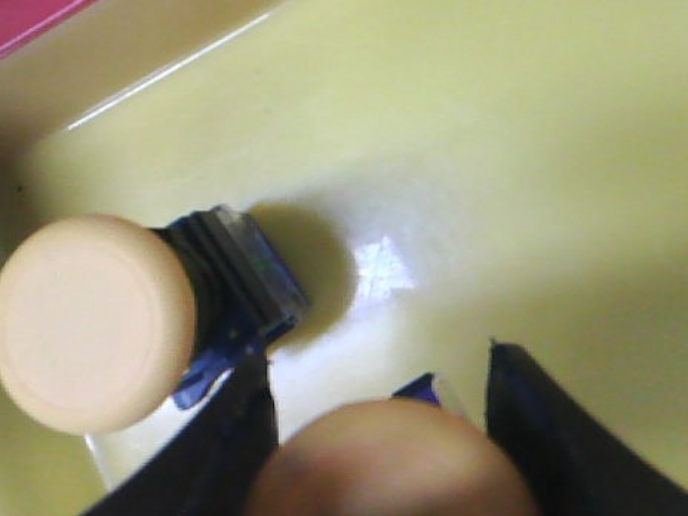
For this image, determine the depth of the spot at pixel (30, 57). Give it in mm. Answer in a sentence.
Looking through the camera, the spot at pixel (30, 57) is about 194 millimeters away.

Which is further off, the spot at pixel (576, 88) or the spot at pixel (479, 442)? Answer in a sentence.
Out of the spot at pixel (576, 88) and the spot at pixel (479, 442), the one further from the camera is the spot at pixel (576, 88).

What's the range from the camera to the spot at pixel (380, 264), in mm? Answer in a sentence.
The range from the camera to the spot at pixel (380, 264) is 206 millimeters.

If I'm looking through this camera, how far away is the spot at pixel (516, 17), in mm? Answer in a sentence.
Measured from the camera, the spot at pixel (516, 17) is 197 millimeters away.

